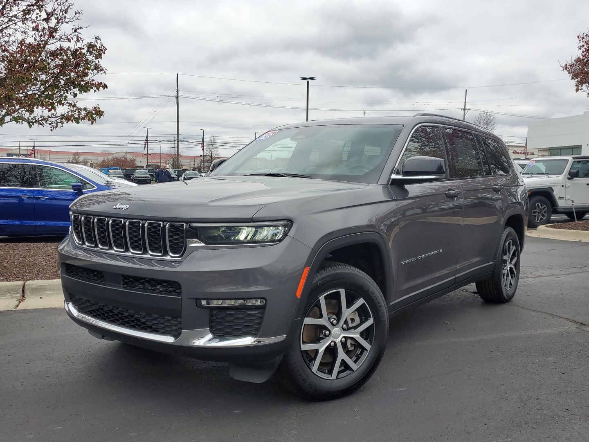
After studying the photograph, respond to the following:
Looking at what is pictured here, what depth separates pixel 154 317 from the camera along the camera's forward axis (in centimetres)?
297

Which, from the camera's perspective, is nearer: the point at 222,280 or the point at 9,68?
the point at 222,280

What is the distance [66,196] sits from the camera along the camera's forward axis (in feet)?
31.5

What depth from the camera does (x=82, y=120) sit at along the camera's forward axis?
820cm

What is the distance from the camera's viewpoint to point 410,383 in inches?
142

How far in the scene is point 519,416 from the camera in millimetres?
3143

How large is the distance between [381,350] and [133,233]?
1722mm

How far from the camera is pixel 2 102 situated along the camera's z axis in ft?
22.4

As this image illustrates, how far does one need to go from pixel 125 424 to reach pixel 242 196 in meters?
1.45

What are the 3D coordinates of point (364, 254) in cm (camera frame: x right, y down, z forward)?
(48, 23, 368)

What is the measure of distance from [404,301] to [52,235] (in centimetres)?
806

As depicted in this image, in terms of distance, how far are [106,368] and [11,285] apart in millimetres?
2736

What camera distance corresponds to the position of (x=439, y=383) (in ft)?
11.9

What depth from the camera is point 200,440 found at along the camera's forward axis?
285 centimetres

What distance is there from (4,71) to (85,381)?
5.47 metres

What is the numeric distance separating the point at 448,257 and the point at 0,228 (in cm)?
794

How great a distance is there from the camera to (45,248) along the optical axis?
8039mm

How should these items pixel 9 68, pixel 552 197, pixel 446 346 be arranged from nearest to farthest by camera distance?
pixel 446 346 → pixel 9 68 → pixel 552 197

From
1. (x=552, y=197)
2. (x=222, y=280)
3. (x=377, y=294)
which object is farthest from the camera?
(x=552, y=197)

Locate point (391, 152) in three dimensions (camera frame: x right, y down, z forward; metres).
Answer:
(0.72, -0.51, 4.00)

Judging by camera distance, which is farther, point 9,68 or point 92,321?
point 9,68

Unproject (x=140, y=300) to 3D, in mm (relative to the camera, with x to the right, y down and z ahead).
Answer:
(-847, 436, 2943)
